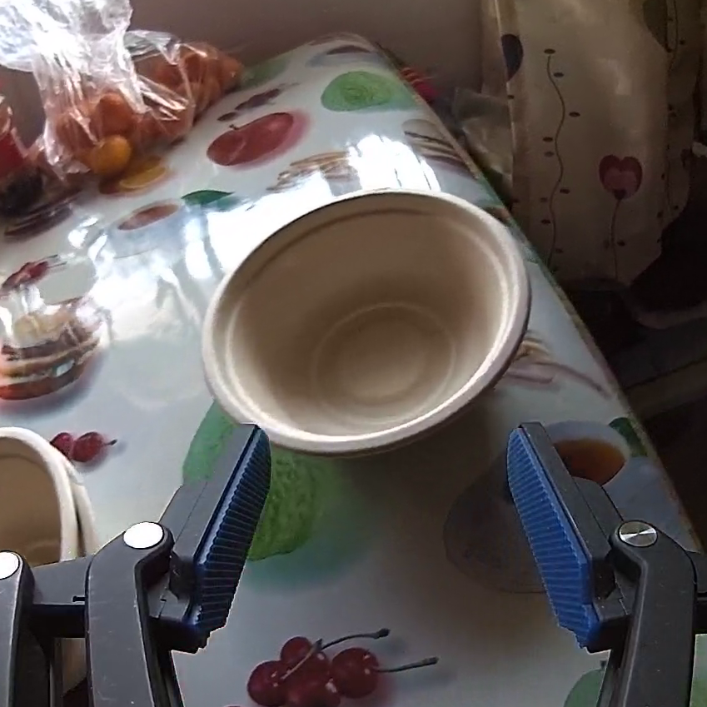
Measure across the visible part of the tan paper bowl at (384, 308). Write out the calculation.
Actual size ≈ 12.7 cm
Edge pixels: (216, 398), (517, 247)
Size in the image = √((517 - 216)² + (398 - 247)²) = 337 px
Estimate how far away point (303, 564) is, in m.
0.18
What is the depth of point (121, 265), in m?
0.33
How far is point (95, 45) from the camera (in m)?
0.41
